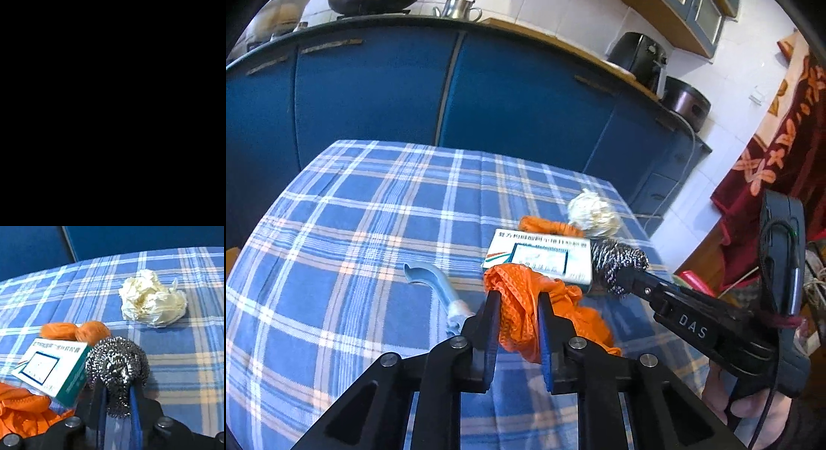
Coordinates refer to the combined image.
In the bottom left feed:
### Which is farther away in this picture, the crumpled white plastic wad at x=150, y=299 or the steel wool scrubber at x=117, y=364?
crumpled white plastic wad

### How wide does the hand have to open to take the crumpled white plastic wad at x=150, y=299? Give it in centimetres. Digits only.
6.9

